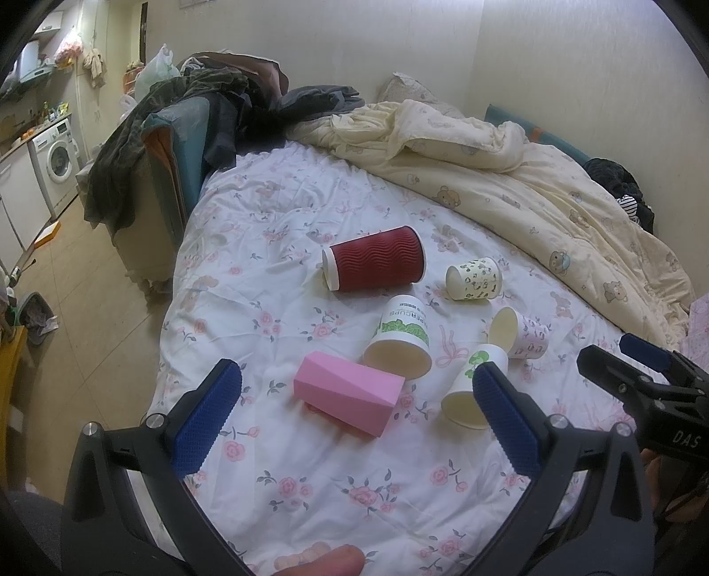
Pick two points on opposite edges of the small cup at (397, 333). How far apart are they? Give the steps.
True size: about 5.6 cm
Edge pixels: (377, 327), (429, 344)
Size in the image = sqrt((429 - 377)^2 + (344 - 327)^2) = 55 px
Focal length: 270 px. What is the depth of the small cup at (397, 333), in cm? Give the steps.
Depth = focal length * true size / size in the image = 270 * 5.6 / 55 = 27.5 cm
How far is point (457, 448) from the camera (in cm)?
23.6
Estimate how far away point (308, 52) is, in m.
1.097
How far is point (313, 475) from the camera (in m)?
0.202
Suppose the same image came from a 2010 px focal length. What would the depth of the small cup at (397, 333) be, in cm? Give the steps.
Depth = focal length * true size / size in the image = 2010 * 5.6 / 55 = 204.7 cm
